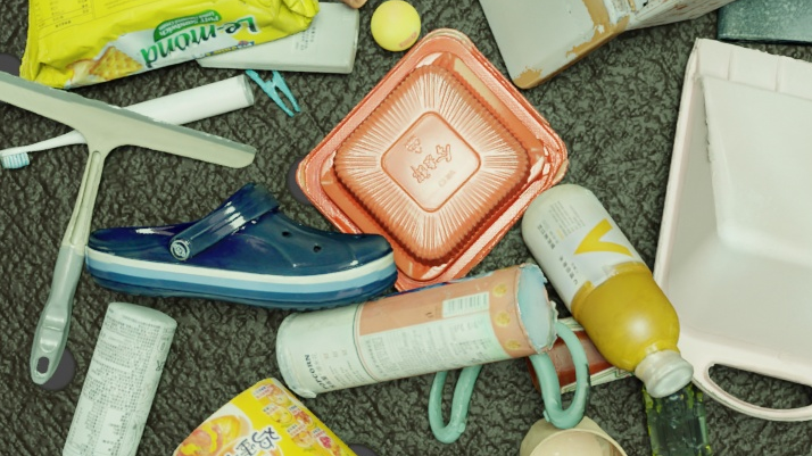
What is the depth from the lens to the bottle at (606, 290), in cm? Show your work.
Edges: (543, 192), (681, 389)
Physical span across the view ~ 18.5 cm
Span in pixels = sqrt((681 - 543)**2 + (389 - 192)**2) = 241 px
Focal length ~ 1040 px
Depth = focal length * physical span / span in pixels = 1040 * 18.5 / 241 = 79.8 cm
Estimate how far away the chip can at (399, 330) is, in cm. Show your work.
Edges: (276, 362), (552, 307)
Physical span across the view ~ 21.8 cm
Span in pixels = sqrt((552 - 276)**2 + (362 - 307)**2) = 281 px
Depth = focal length * physical span / span in pixels = 1040 * 21.8 / 281 = 80.7 cm
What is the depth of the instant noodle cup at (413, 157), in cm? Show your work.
Edges: (497, 70), (339, 230)
Physical span across the view ~ 18.1 cm
Span in pixels = sqrt((497 - 339)**2 + (230 - 70)**2) = 225 px
Depth = focal length * physical span / span in pixels = 1040 * 18.1 / 225 = 83.7 cm
